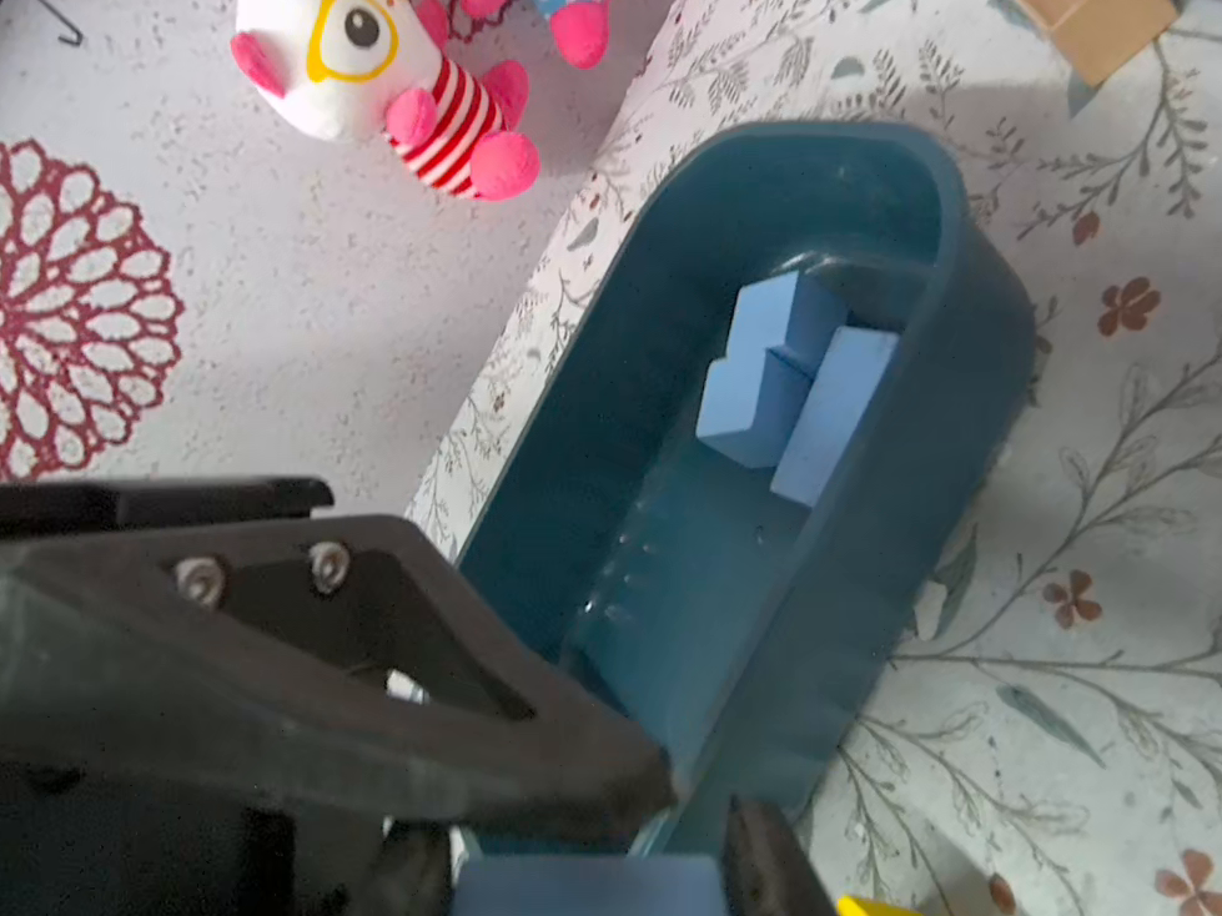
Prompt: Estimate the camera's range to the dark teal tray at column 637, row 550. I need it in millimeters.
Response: 363 millimeters

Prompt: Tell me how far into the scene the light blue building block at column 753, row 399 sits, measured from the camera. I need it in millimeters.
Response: 299 millimeters

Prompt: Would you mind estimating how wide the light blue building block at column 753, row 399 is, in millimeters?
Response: 35 millimeters

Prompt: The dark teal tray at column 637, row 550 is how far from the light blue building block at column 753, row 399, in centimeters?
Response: 9.7 centimeters

